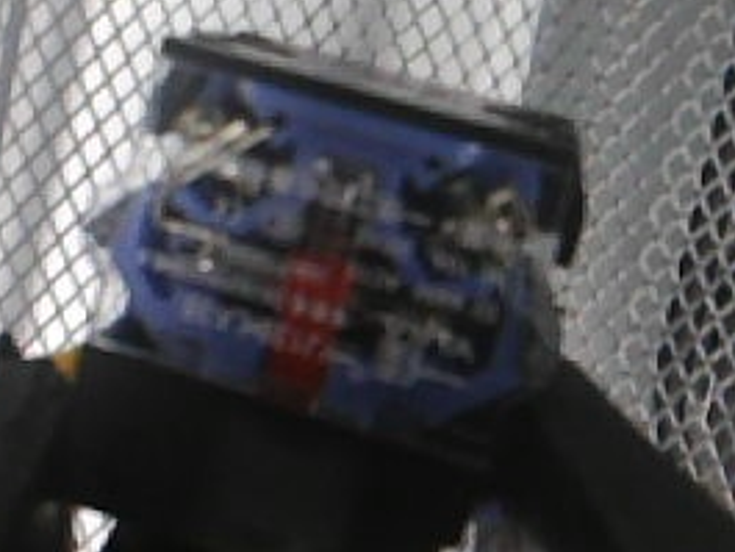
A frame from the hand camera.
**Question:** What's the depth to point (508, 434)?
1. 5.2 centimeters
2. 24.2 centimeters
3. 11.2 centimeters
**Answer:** 3

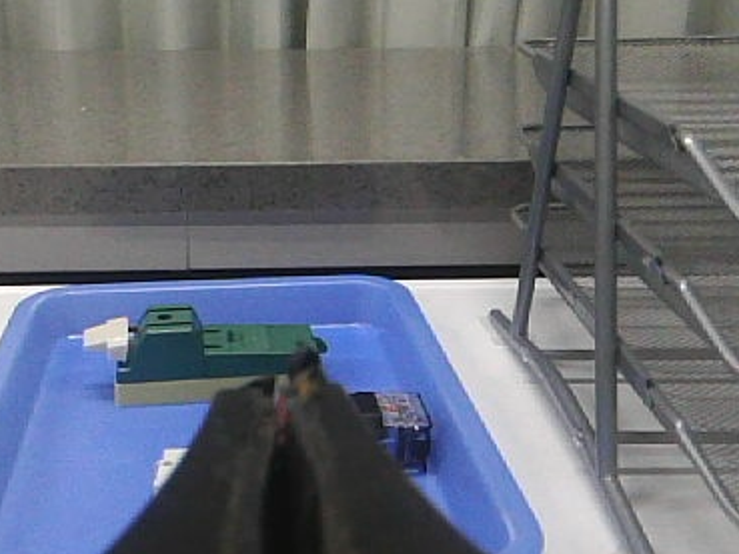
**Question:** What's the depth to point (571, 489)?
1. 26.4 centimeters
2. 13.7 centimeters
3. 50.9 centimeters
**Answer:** 3

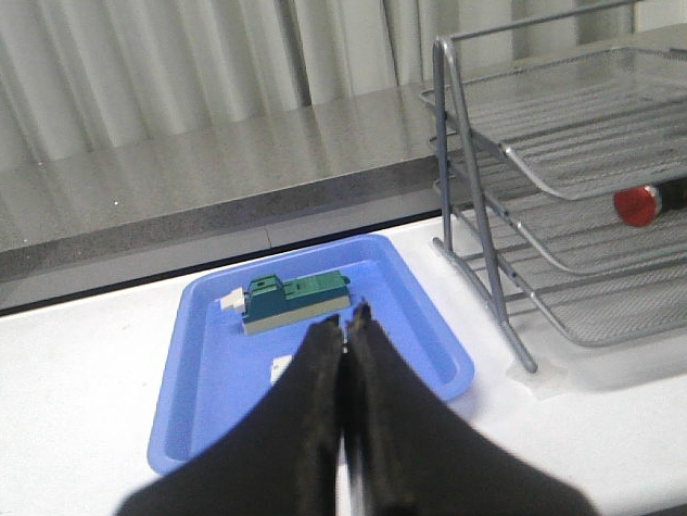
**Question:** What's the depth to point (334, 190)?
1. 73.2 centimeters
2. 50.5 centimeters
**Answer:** 1

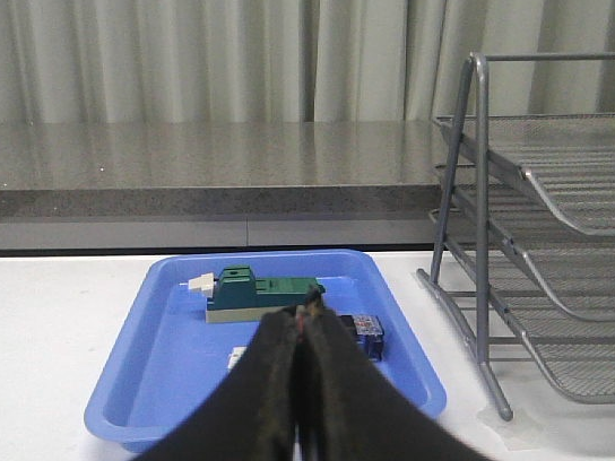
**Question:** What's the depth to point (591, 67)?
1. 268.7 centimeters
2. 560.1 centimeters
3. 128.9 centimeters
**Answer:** 3

